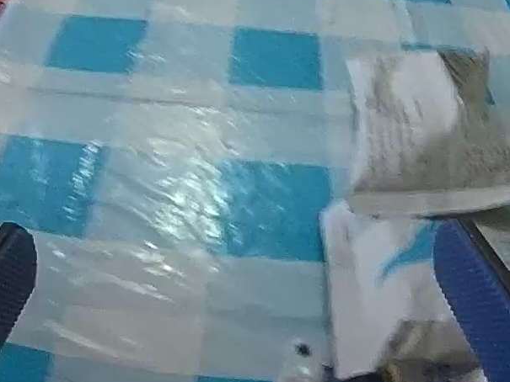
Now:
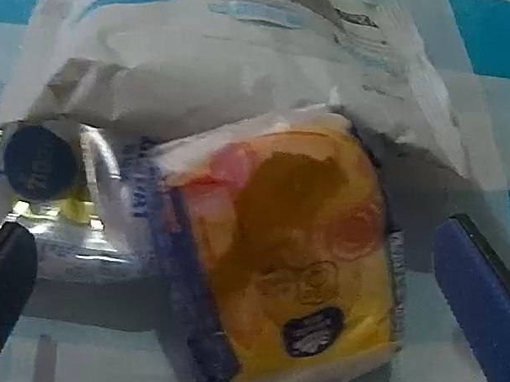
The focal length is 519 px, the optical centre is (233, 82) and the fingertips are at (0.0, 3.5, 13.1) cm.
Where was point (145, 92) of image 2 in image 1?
[454, 338]
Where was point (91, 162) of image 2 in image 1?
out of view
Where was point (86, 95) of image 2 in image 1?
[413, 345]
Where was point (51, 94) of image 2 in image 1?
[389, 348]
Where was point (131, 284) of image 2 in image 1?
out of view
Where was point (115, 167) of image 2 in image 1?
out of view
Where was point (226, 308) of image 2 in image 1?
out of view
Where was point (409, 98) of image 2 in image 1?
out of view
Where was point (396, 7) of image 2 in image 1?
out of view
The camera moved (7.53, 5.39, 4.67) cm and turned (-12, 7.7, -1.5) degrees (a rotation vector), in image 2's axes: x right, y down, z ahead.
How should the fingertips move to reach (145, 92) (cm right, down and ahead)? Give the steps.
Match in image 1: (454, 338)
Lens distortion: too large to triangulate
Depth ≈ 13.4 cm
Right of the camera = (x - centre x) · depth / focal length = (145 - 233) · 13.4 / 519 = -2.3 cm
Down from the camera = (y - centre y) · depth / focal length = (92 - 82) · 13.4 / 519 = 0.3 cm
Offset = (right, down, depth) - fingertips = (-2.3, 0.3, 13.4) - (0.0, 3.5, 13.1) = (-2.3, -3.2, 0.3) cm
Would closing now pinch that exact spot? no
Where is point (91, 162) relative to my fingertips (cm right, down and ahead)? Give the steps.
Match in image 1: out of view, so can't triangulate
Depth ≈ 14.1 cm
Right of the camera ≈ -4.0 cm
Down from the camera ≈ 2.3 cm
Offset = (right, down, depth) - fingertips = (-4.0, 2.3, 14.1) - (0.0, 3.5, 13.1) = (-4.0, -1.2, 1.0) cm
Would closing now pinch that exact spot? maybe
